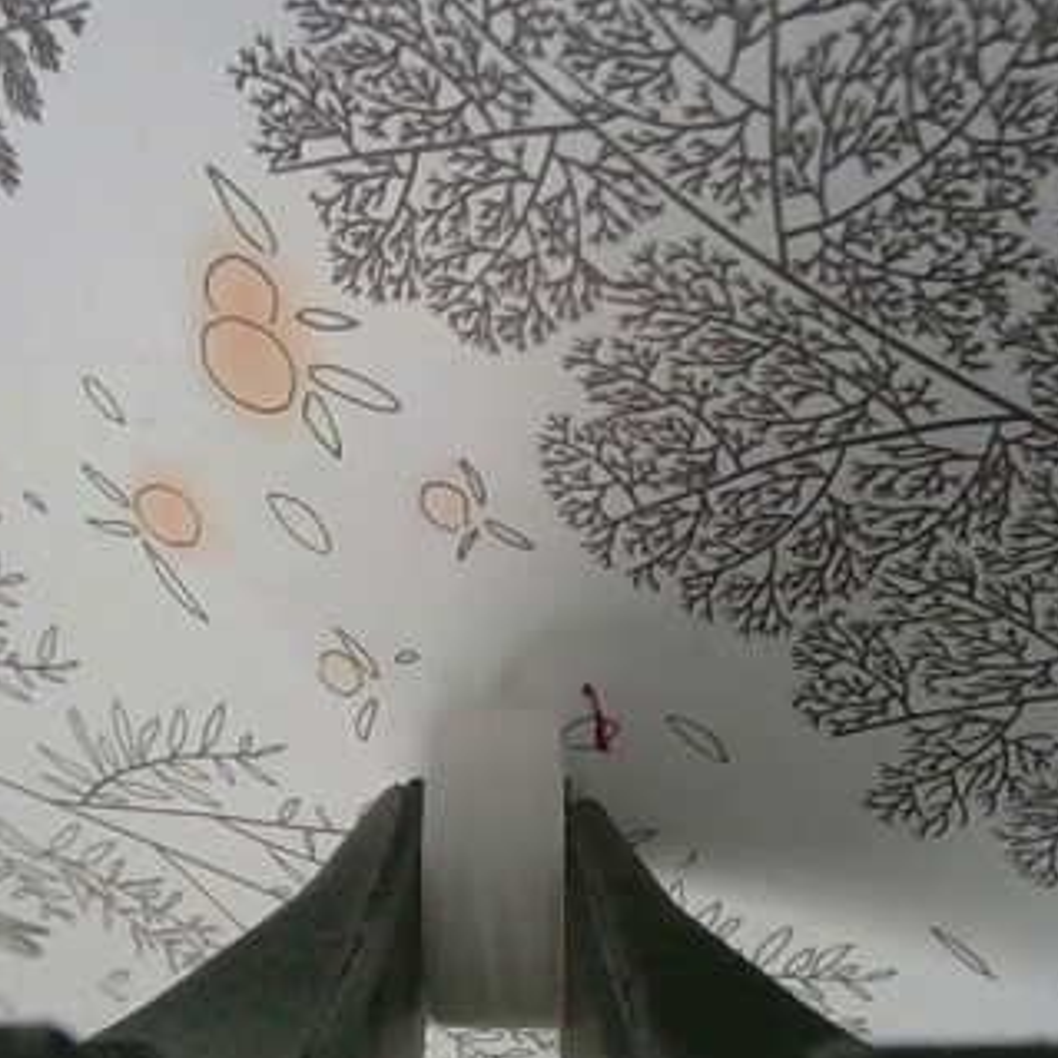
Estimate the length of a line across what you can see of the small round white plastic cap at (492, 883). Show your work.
Real span ≈ 3.3 cm
Endpoints: (492, 708), (492, 1026)
Span in pixels = 1026 - 708 = 318 px
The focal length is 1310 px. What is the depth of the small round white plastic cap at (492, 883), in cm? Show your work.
Distance from the camera = focal length × real span / span in pixels = 1310 × 3.3 / 318 = 13.6 cm
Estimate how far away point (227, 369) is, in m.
0.134
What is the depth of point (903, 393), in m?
0.108
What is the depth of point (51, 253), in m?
0.134
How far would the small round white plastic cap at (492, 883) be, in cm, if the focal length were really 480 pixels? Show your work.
Distance from the camera = focal length × real span / span in pixels = 480 × 3.3 / 318 = 5.0 cm
